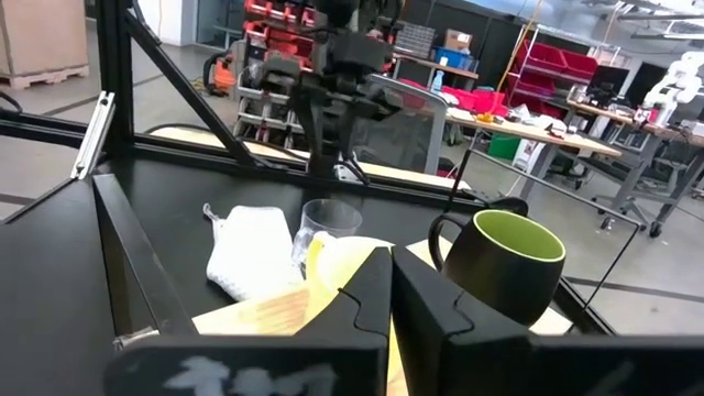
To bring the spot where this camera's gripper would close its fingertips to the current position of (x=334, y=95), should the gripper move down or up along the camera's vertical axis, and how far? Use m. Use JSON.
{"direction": "up", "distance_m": 0.146}

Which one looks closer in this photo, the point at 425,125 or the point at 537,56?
the point at 425,125

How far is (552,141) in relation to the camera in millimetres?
2346

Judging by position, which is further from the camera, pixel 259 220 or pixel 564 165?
pixel 564 165

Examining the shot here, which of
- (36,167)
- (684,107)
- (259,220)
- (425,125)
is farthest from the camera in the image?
(684,107)

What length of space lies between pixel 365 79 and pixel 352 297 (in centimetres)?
40.5

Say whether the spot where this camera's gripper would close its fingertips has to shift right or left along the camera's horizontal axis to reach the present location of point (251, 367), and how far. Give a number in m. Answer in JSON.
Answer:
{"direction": "left", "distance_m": 0.021}

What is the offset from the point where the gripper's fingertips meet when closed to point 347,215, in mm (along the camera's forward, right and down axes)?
(349, -19, 2)

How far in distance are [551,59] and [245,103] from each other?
3393mm

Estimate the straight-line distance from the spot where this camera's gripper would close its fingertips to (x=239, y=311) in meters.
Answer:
0.244

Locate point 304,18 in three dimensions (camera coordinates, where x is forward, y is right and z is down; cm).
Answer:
(193.3, -26.8, -98.6)

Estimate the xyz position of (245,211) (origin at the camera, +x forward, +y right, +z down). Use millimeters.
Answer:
(509, -154, 18)

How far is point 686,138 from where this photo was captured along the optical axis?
8.747 feet

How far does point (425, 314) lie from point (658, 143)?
366.3cm

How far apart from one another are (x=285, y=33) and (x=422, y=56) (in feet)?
7.105

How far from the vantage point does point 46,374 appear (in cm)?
26.9

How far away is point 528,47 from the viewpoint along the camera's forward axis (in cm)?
378.7

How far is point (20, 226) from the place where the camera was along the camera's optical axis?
1.316 feet

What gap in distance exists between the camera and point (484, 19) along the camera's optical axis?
3.837 metres

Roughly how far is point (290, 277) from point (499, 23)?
14.086ft

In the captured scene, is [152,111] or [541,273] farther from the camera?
[152,111]

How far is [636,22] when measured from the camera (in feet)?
13.130

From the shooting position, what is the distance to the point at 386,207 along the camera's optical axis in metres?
0.662

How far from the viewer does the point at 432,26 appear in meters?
3.833

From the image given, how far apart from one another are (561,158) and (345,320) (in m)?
4.340

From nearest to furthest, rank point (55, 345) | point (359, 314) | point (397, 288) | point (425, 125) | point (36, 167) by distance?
point (359, 314) → point (397, 288) → point (55, 345) → point (425, 125) → point (36, 167)

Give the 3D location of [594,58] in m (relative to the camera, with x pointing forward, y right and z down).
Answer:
(3.813, 2.610, -1.515)
